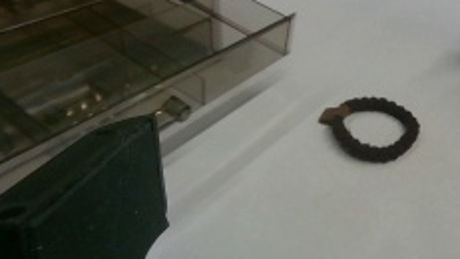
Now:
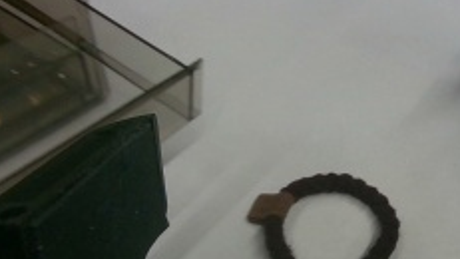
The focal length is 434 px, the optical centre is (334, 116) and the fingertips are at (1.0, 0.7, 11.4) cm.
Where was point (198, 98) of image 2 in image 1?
[290, 40]
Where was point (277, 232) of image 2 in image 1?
[340, 124]
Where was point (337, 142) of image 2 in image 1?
[376, 83]
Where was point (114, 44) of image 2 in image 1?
[233, 7]
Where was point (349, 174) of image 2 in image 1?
[385, 98]
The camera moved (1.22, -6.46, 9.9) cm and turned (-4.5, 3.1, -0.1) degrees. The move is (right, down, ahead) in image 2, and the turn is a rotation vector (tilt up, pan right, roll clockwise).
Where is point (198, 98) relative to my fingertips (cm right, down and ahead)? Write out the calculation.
Same point in image 1: (290, 40)
Lens distortion: small
Without the rotation = (290, 40) rotated by (4.5, -3.1, 0.1) degrees = (265, 4)
Parallax in y = 4 − 98 = -94 px
Pixels from centre = 4 − 116 = -112 px
Depth = (focal length × move down − pixels from centre × move ahead) / parallax = (434 × (-6.46) − (-112) × 9.9) / (-94) = (-2803.64 − (-1108.8)) / (-94) = -1694.84 / (-94) = 18.0 cm
Right of the camera = (x − centre x) × depth / focal length = (198 − 334) × 18.0 / 434 = -5.6 cm
Down from the camera = (y − centre y) × depth / focal length = (98 − 116) × 18.0 / 434 = -0.7 cm
From the fingertips = (right, down, depth) − fingertips = (-5.6, -0.7, 18.0) − (1.0, 0.7, 11.4) = (-6.6, -1.4, 6.6) cm
Between the fingers? no
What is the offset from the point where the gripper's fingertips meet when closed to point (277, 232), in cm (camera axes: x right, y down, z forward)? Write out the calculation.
Same point in image 1: (340, 124)
Lens distortion: small
Without the rotation = (340, 124) rotated by (4.5, -3.1, 0.1) degrees = (317, 90)
Parallax in y = 90 − 232 = -142 px
Pixels from centre = 90 − 116 = -26 px
Depth = (focal length × move down − pixels from centre × move ahead) / parallax = (434 × (-6.46) − (-26) × 9.9) / (-142) = (-2803.64 − (-257.4)) / (-142) = -2546.24 / (-142) = 17.9 cm
Right of the camera = (x − centre x) × depth / focal length = (277 − 334) × 17.9 / 434 = -2.4 cm
Down from the camera = (y − centre y) × depth / focal length = (232 − 116) × 17.9 / 434 = 4.8 cm
From the fingertips = (right, down, depth) − fingertips = (-2.4, 4.8, 17.9) − (1.0, 0.7, 11.4) = (-3.4, 4.1, 6.5) cm
Between the fingers? no
